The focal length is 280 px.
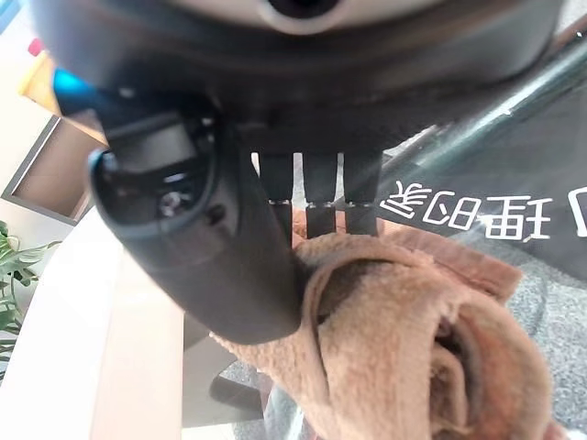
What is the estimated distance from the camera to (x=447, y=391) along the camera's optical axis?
0.229 ft

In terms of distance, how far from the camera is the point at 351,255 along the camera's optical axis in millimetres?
82

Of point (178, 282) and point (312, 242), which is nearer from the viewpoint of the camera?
point (178, 282)

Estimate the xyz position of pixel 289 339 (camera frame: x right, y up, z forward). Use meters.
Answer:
(-0.001, -0.035, 0.087)

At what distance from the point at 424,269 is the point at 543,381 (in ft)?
0.126

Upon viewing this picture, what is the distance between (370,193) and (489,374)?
59 millimetres

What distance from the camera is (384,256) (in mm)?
80

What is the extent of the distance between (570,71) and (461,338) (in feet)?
0.604

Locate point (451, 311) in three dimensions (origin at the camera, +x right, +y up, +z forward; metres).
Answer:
(0.039, -0.021, 0.068)

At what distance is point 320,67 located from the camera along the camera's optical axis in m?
0.048

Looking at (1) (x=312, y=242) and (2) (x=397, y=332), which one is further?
(1) (x=312, y=242)

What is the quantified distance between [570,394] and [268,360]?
0.394ft

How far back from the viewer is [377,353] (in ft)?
0.229

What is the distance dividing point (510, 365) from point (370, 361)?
3.5 cm

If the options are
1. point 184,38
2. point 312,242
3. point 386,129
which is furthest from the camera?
point 312,242

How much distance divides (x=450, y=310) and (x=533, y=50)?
5.5cm

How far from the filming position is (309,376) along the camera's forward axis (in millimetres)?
81

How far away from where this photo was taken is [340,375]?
7.5cm

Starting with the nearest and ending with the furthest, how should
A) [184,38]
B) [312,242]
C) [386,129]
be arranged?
[184,38], [386,129], [312,242]

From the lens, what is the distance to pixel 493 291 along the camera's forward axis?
11.6 centimetres

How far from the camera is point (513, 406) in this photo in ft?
0.227

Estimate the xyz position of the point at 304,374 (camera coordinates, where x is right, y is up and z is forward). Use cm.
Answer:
(0.4, -4.4, 8.2)
